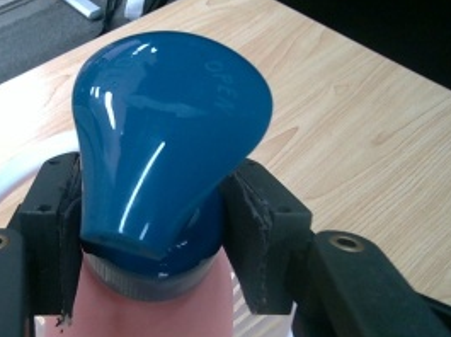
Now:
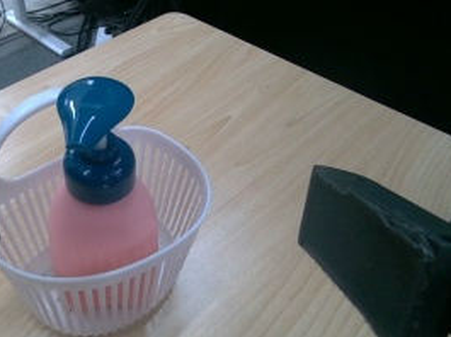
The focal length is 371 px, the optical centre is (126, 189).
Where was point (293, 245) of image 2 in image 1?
hidden
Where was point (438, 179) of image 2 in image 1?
out of view
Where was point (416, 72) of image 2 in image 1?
out of view
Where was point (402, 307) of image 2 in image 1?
on the gripper
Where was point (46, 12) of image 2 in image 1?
out of view
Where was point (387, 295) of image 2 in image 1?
on the gripper
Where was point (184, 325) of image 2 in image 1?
out of view
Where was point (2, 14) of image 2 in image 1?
out of view
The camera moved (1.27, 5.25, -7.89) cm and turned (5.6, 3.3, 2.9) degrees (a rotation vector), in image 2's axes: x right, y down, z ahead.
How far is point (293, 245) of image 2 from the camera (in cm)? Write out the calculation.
Match in image 1: hidden, so can't triangulate
Depth by eye ≈ 30.7 cm
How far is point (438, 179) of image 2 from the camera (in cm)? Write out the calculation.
Match in image 1: out of view, so can't triangulate
Depth by eye ≈ 35.5 cm
